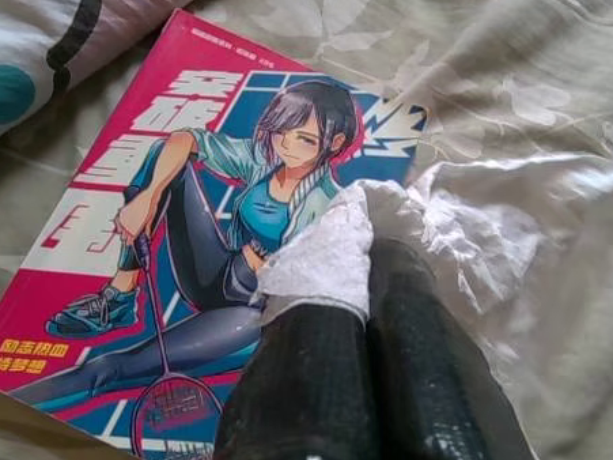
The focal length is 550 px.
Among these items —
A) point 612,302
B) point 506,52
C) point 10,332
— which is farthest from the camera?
point 506,52

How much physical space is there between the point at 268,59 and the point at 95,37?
2.95 inches

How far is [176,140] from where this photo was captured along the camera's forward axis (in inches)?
9.45

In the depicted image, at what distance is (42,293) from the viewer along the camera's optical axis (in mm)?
217

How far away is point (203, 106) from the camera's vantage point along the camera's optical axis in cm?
24.6

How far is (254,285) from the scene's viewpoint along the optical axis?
221 mm

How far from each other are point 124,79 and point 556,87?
21.0 centimetres

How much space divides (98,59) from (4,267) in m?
0.099

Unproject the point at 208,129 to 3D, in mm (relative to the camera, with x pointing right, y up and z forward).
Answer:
(-43, 44, 242)

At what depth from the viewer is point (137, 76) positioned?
0.248 metres

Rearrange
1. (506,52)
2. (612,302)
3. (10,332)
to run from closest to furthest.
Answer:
1. (10,332)
2. (612,302)
3. (506,52)

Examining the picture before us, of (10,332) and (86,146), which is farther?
(86,146)

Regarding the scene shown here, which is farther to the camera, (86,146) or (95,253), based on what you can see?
(86,146)

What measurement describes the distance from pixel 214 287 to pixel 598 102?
0.685ft

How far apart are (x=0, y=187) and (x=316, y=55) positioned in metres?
0.155

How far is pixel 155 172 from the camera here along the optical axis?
235 mm

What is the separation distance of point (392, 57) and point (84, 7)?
0.140 metres

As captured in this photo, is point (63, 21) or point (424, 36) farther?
point (424, 36)

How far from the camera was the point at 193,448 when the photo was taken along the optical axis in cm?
20.0

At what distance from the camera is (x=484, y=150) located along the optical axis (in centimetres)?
25.9

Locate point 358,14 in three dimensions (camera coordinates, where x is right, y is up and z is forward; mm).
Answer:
(26, 108, 277)

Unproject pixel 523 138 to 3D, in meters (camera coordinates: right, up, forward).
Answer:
(0.105, 0.044, 0.261)

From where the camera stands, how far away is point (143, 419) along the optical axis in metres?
0.203
